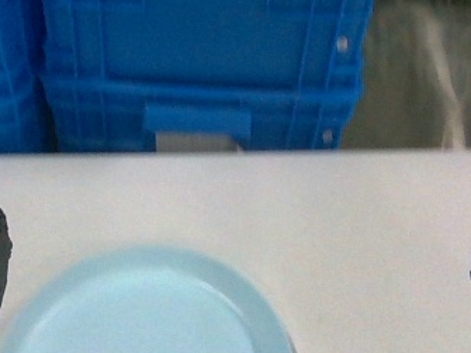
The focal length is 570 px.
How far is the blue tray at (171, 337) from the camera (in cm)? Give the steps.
Actual size ≈ 18.6 cm
Edges: (6, 337), (288, 337)
Apparent size = 288 - 6 = 282 px
Distance from the camera = focal length × actual size / apparent size = 570 × 18.6 / 282 = 37.6 cm
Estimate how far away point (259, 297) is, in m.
0.39
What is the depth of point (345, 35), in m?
0.51
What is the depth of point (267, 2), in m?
0.49
